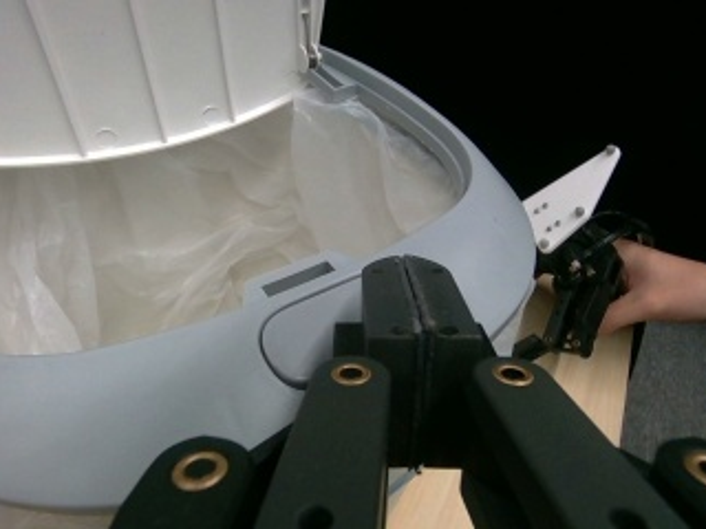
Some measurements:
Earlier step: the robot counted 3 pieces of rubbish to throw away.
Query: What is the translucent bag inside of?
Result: the grey bin
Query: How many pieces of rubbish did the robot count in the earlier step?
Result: The robot counted 3 pieces of rubbish.
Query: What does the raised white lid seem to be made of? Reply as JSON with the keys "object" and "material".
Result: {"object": "lid", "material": "plastic"}
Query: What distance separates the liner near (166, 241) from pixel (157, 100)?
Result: roughly 9.9 cm
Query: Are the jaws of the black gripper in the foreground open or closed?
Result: closed
